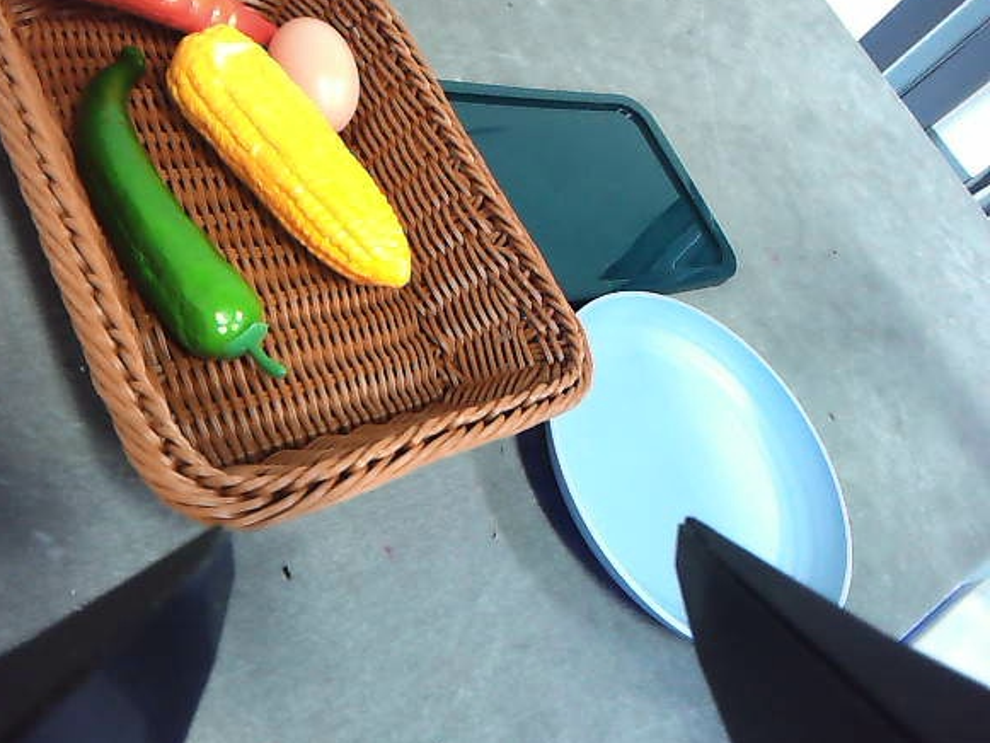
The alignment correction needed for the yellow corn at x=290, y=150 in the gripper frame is 0.070 m to the left and 0.039 m up.
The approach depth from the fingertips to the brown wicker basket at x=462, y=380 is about 0.229 m.
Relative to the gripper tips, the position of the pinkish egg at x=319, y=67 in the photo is higher.
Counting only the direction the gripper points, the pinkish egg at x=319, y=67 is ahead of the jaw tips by 0.283 m.
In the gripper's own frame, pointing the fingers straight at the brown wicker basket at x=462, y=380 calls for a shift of 0.001 m to the right and 0.066 m down.
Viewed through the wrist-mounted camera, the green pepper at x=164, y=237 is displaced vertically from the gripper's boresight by 0.012 m up.
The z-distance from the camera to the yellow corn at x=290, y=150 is 0.321 m.
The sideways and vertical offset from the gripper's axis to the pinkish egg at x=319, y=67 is 0.066 m to the left and 0.071 m up.
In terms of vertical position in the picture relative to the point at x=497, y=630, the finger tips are further up.
